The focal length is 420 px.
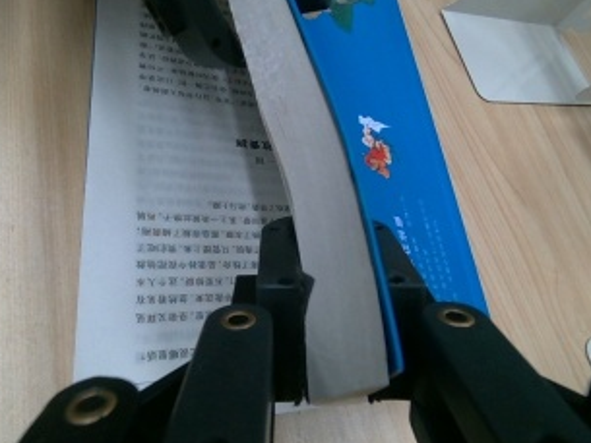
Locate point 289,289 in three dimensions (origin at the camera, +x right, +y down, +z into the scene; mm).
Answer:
(-1, 13, 78)

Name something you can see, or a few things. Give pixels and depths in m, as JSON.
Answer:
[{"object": "raised pages", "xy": [314, 204], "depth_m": 0.086}, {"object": "open page", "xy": [159, 182], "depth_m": 0.189}]

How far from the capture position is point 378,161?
0.624 feet

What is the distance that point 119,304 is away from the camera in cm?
16.4

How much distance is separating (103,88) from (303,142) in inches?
5.93

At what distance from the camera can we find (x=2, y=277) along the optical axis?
0.502 feet

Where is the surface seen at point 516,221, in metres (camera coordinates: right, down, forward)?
(0.137, 0.000, 0.263)

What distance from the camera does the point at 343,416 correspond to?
17.8cm

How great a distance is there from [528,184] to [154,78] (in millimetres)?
241

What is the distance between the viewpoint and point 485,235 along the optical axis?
0.817ft

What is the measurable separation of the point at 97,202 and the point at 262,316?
0.435ft

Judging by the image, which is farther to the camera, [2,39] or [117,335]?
[2,39]

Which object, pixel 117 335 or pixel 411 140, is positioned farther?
pixel 411 140

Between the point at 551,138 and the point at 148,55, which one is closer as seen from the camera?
the point at 148,55

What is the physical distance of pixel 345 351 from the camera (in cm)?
7.7

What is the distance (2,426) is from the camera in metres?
0.137

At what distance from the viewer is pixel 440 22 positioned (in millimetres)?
320

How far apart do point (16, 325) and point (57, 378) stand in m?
0.024
